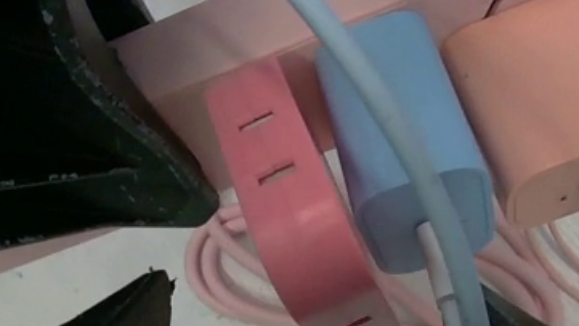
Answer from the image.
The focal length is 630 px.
Question: If you swept your eyes down from the top edge of the picture, which of the blue charger at (x=396, y=40) or the orange adapter at (x=571, y=98) would you come to first?
Answer: the blue charger

Question: In OpenGL-style texture coordinates with v = 0 at the bottom of the image, which has the smaller v, the orange adapter at (x=571, y=98) or the blue charger at (x=396, y=40)?
Answer: the orange adapter

Question: Is it accurate to tell a viewer of this photo that the blue charger at (x=396, y=40) sits on the right side of the orange adapter at (x=571, y=98)?
Answer: no

Question: Splitting the picture with one vertical line so the orange adapter at (x=571, y=98) and the blue charger at (x=396, y=40) land on different sides, which side gets the orange adapter at (x=571, y=98): right or left?
Answer: right

